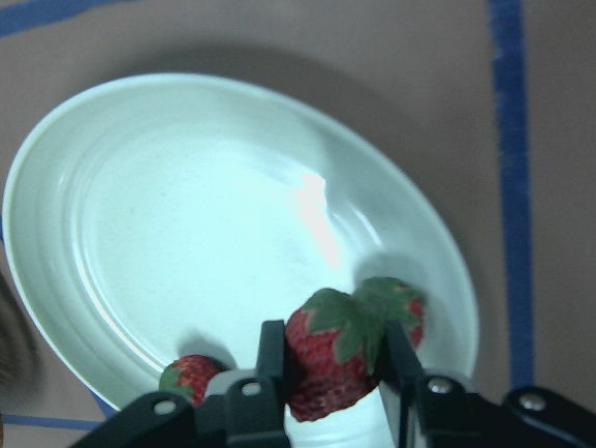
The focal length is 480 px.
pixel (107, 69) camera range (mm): 184
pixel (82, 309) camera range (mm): 235
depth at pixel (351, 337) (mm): 134
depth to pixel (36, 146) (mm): 184
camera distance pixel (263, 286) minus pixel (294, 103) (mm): 59
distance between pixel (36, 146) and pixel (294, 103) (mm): 104
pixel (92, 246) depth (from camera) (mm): 220
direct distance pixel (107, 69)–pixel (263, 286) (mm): 106
